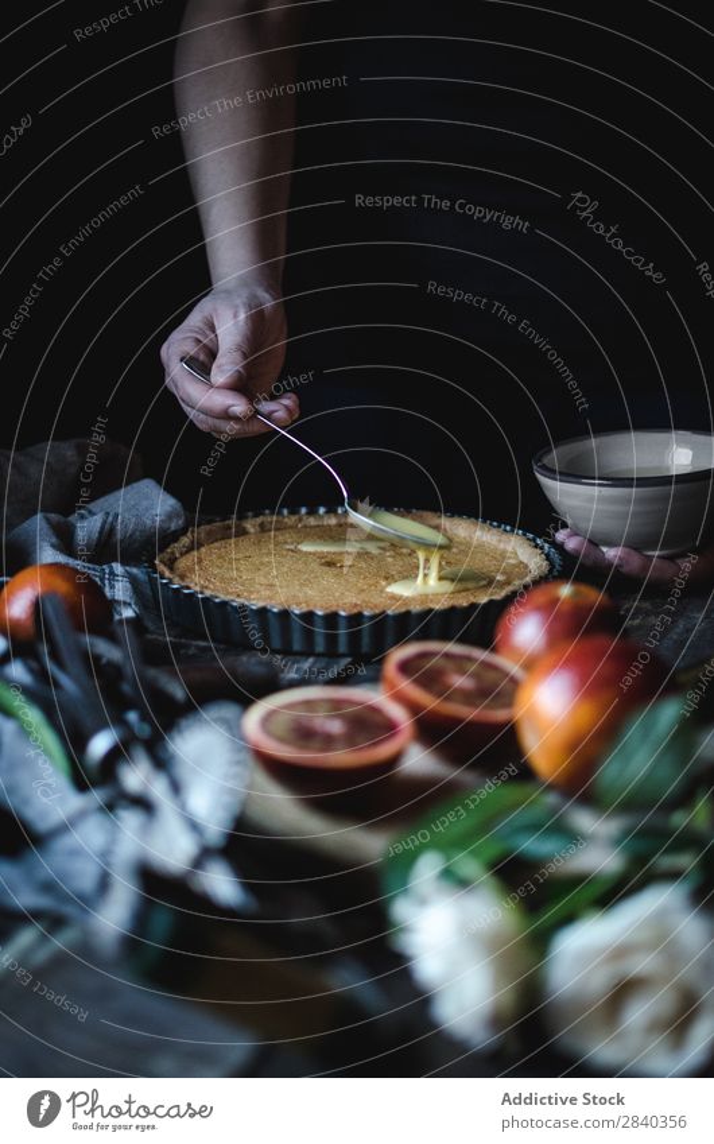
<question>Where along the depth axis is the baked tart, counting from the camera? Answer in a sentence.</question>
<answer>The baked tart appears at a camera distance of 1002 mm.</answer>
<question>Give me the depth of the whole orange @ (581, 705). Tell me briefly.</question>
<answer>The scene depth at the whole orange @ (581, 705) is 722 mm.</answer>
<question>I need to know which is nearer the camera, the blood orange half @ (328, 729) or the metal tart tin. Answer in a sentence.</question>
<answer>Comparing the blood orange half @ (328, 729) and the metal tart tin, the smaller distance from the camera belongs to the blood orange half.</answer>
